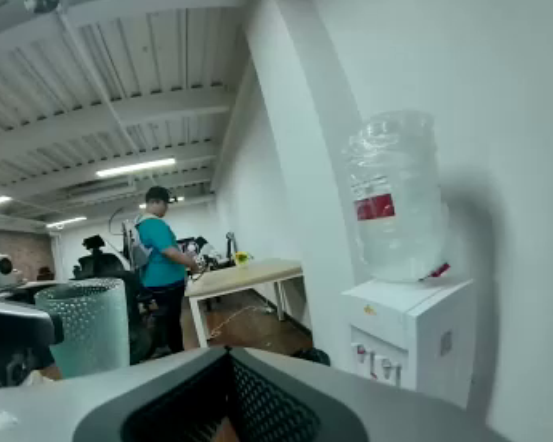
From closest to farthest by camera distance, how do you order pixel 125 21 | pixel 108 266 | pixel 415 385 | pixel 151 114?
pixel 415 385 < pixel 108 266 < pixel 125 21 < pixel 151 114

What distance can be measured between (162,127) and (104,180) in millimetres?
2009

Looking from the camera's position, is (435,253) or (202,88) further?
(202,88)

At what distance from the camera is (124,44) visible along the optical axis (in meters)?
1.79

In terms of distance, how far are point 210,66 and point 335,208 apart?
2.57 metres

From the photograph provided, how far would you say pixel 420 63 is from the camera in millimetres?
762

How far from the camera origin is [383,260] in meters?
0.67

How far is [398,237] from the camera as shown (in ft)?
2.05

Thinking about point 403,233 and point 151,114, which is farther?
point 151,114

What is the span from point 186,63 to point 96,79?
3.348 ft

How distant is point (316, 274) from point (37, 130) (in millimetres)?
3729

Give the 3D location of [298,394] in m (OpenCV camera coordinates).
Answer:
(0.009, 0.055, 0.067)

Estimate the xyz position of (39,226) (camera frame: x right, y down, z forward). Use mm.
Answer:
(-5392, 58, 3980)

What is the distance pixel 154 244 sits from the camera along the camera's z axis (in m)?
1.93

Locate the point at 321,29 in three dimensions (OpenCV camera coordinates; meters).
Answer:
(0.278, -1.052, 1.162)

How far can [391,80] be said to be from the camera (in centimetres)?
90.6

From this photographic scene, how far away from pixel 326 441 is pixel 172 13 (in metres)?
2.70

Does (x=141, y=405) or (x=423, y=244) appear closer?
(x=141, y=405)

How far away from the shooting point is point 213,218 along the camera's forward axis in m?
5.12

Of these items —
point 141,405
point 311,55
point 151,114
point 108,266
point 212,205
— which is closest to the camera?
point 141,405

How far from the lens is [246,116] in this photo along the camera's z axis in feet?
9.08

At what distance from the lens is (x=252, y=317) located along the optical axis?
305.2 centimetres

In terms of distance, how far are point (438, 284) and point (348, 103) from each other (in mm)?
911
